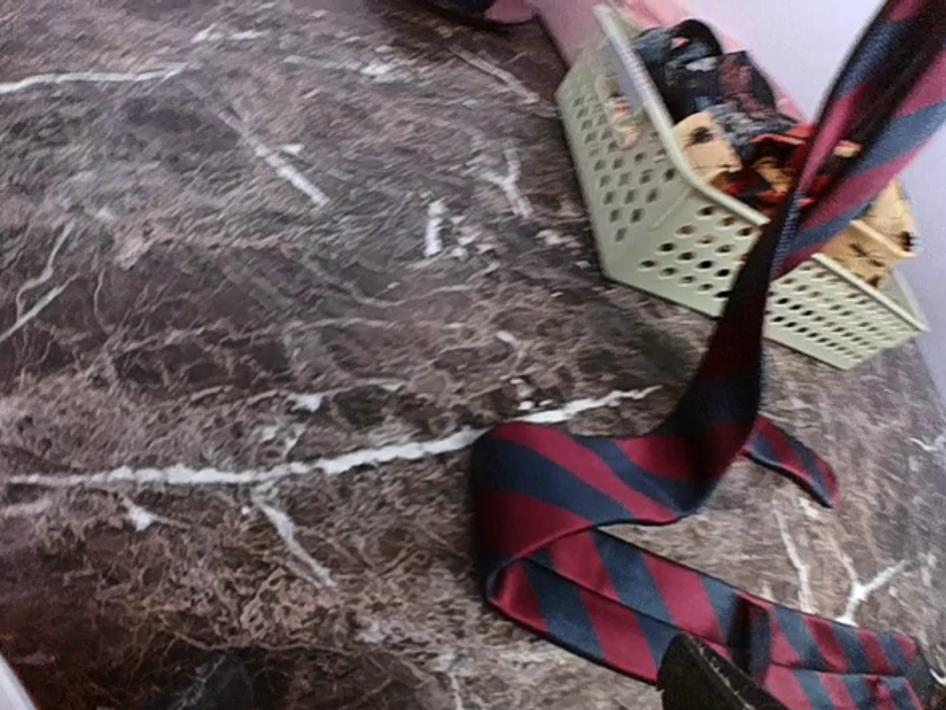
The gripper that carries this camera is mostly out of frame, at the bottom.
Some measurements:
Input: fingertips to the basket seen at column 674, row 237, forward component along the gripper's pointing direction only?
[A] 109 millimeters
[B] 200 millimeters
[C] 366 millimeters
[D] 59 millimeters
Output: B
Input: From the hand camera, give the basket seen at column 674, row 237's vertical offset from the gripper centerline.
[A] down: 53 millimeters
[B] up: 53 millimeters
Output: B
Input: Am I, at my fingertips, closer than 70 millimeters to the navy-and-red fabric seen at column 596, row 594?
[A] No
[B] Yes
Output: A
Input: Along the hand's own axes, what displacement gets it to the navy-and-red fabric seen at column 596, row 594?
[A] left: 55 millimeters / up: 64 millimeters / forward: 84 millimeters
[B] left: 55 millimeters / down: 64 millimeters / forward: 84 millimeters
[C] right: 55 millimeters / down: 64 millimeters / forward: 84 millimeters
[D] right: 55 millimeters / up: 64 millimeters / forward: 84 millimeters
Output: C
